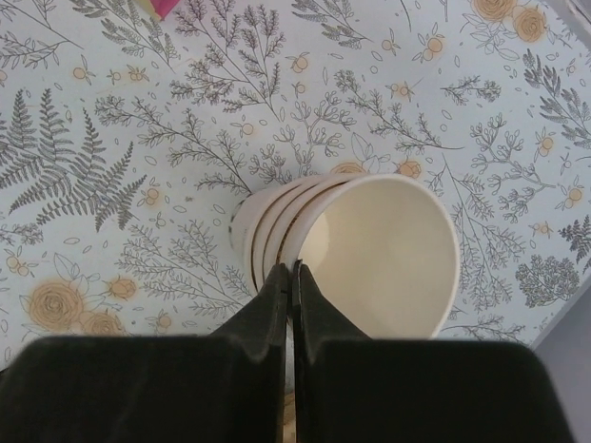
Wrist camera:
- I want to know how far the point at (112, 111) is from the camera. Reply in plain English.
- In this image, the depth of the point at (112, 111) is roughly 12 inches.
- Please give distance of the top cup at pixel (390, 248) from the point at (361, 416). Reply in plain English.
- The vector from the top cup at pixel (390, 248) to the point at (361, 416) has a length of 7 inches.
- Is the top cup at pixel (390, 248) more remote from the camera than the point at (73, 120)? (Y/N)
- N.
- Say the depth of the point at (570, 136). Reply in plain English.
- Looking through the camera, the point at (570, 136) is about 13 inches away.
